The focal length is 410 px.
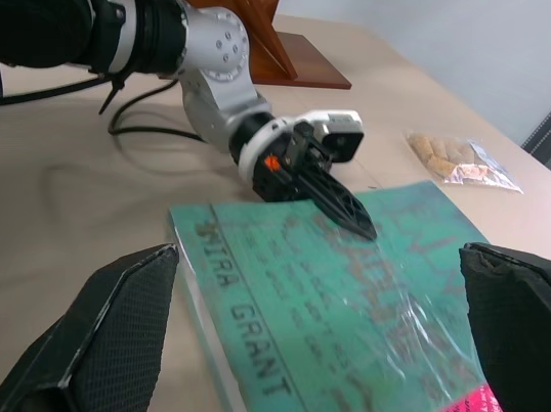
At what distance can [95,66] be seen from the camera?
0.266m

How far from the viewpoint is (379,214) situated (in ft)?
1.099

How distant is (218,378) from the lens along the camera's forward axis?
242 mm

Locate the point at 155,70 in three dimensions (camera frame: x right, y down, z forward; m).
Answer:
(-0.086, -0.098, 0.294)

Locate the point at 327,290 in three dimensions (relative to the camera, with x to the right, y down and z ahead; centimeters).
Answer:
(3.3, 5.4, 25.8)

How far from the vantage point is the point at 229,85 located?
1.070ft

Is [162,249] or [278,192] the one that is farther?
[278,192]

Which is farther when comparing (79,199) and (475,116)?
(475,116)

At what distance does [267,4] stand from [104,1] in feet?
0.922

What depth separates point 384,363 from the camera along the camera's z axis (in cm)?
22.7

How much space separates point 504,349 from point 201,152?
1.117 feet

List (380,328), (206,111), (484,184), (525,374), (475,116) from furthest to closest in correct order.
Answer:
(475,116)
(484,184)
(206,111)
(380,328)
(525,374)

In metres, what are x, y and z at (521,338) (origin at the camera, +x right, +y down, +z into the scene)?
(0.045, 0.024, 0.072)

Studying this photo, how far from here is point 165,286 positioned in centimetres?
9.4

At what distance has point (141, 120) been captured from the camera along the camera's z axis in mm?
395

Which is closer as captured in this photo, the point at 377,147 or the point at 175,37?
the point at 175,37

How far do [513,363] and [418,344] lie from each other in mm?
183

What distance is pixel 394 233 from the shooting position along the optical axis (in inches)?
12.66

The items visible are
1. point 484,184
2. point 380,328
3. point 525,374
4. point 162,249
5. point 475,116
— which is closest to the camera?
point 525,374

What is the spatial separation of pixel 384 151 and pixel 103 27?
1.160 feet

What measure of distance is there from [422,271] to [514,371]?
233mm

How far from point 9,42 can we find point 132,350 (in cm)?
22.0

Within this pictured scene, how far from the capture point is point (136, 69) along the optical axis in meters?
0.285
